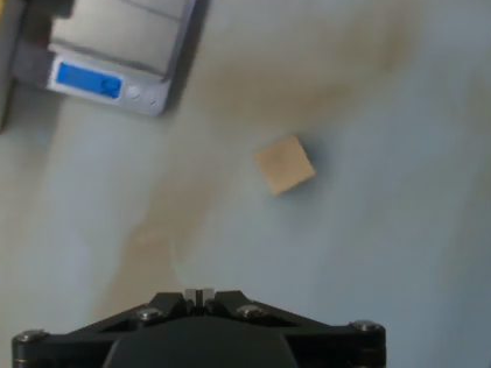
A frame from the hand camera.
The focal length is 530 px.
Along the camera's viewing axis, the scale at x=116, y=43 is 35.0 cm out.
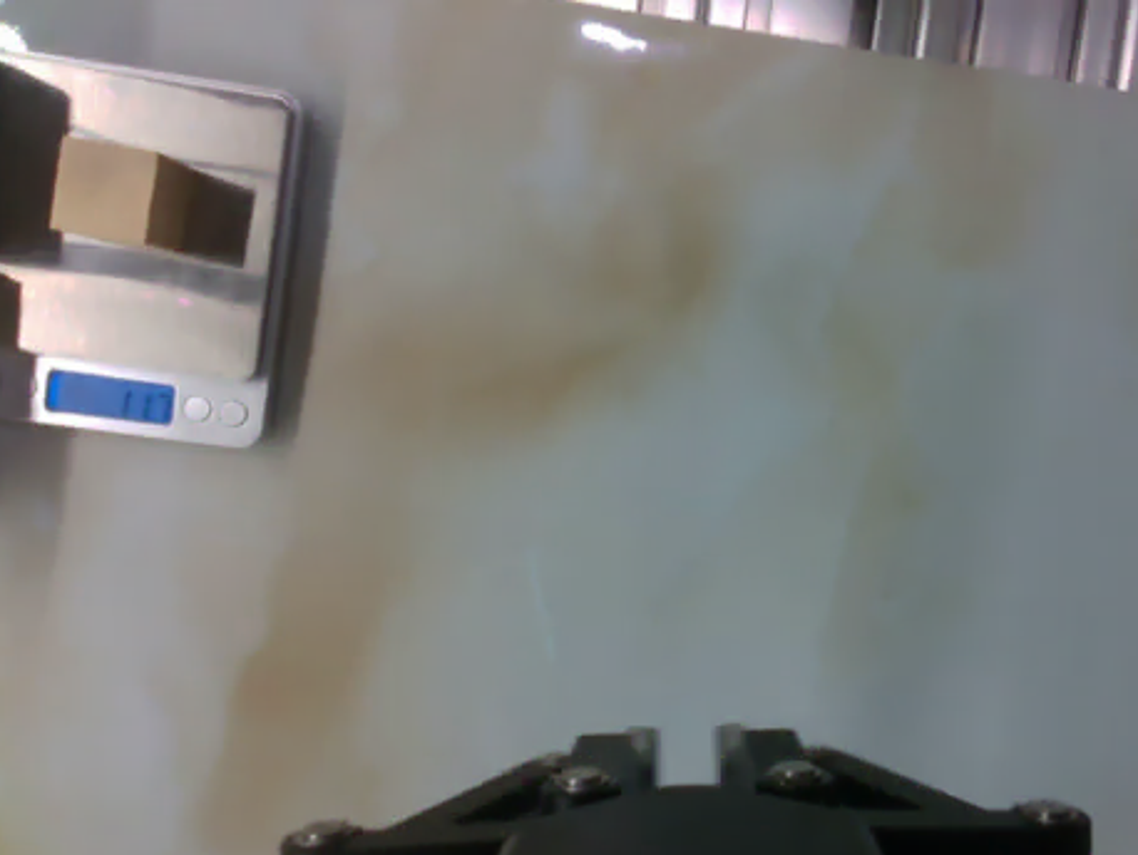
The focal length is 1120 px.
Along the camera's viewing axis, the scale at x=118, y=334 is 39.0 cm out.
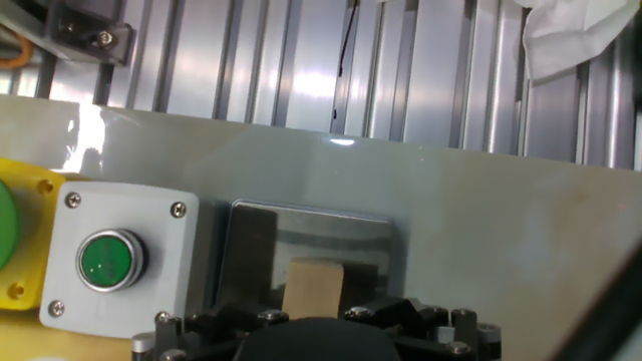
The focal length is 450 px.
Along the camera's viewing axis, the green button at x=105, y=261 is 20.6 cm out.
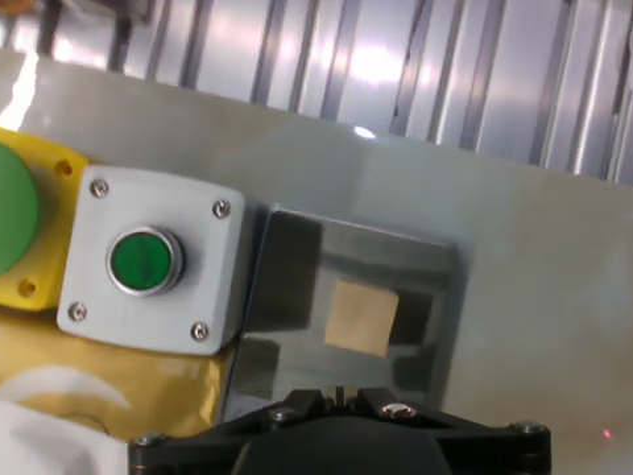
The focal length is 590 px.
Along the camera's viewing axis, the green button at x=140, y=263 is 23.9 cm out.
